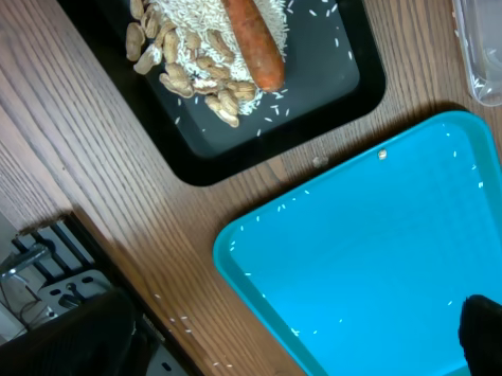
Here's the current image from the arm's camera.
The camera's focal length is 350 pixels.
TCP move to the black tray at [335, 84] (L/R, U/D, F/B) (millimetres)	33 right, 20 up, 237 forward
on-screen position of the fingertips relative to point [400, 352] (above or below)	above
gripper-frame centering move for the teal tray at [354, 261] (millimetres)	64 right, 175 down
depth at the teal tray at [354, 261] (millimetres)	389
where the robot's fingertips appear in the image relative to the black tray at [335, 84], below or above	below
